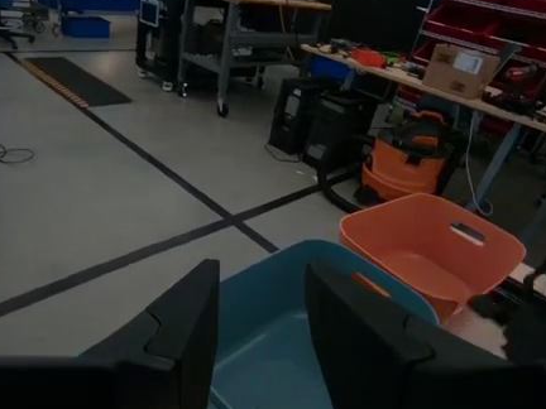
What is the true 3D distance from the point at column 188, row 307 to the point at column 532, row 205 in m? 3.89 m.
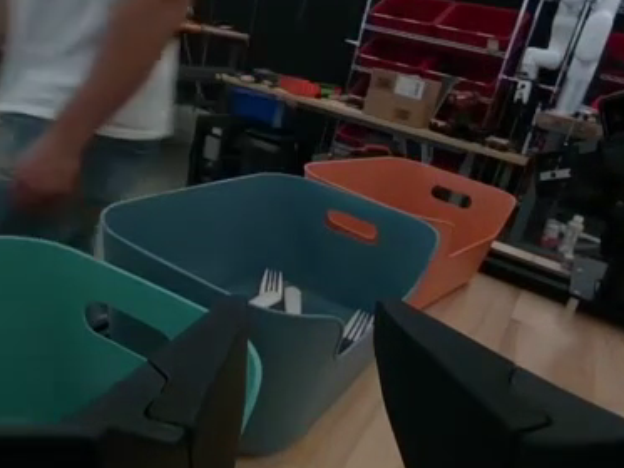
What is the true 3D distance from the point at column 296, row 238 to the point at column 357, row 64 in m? 4.30 m.
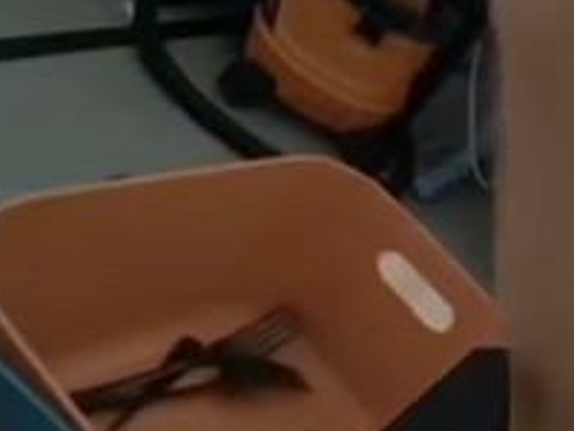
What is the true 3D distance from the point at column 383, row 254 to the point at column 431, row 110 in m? 2.60 m.
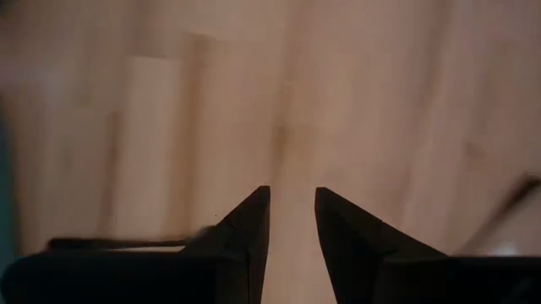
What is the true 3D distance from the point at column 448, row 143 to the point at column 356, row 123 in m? 0.09 m.
